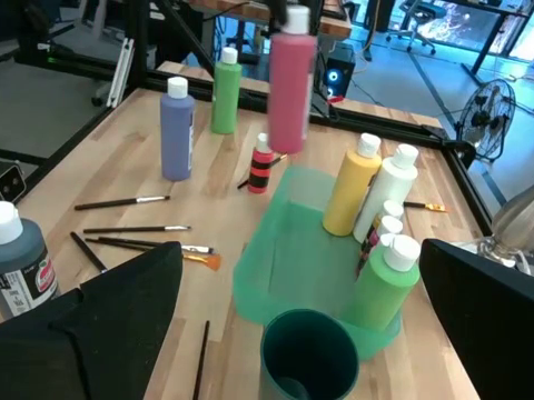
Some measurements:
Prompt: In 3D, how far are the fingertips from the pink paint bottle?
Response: 31.9 cm

